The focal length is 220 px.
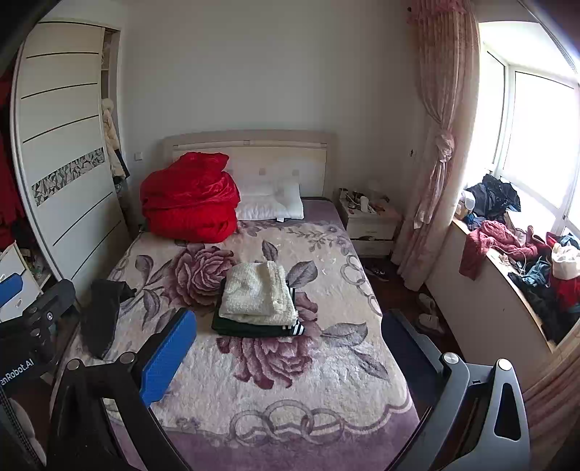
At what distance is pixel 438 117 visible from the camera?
971 mm

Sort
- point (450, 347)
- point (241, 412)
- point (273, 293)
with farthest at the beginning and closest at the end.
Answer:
point (450, 347), point (273, 293), point (241, 412)

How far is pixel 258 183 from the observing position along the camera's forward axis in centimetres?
172.2

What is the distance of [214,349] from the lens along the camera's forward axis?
2.348 ft

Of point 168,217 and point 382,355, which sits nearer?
point 382,355

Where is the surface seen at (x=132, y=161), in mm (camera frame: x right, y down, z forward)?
(-1427, -799, 1622)

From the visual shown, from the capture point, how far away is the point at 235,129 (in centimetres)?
151.5

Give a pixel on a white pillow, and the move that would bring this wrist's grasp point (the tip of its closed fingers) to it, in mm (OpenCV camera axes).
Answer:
(270, 205), offset (-104, -328, 1413)

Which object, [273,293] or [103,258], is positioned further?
[103,258]

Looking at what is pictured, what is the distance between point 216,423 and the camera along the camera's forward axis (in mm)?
495

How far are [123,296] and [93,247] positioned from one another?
885 millimetres

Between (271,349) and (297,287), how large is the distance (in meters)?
0.337

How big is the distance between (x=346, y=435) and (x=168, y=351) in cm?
68.9

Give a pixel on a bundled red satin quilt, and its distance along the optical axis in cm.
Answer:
(190, 201), 115.9 cm

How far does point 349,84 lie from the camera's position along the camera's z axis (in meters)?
1.300

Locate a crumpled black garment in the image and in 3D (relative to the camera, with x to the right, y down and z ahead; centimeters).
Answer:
(103, 312), at (-80.6, 28.8, 72.4)

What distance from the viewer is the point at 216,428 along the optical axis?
1.583 feet

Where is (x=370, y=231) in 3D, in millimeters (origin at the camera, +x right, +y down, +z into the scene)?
(667, -122, 1673)

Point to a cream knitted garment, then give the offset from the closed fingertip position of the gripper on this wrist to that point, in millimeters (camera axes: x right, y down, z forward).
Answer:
(257, 294), offset (-100, 131, 662)

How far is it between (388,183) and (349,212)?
1.819ft

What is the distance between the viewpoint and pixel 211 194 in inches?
47.73
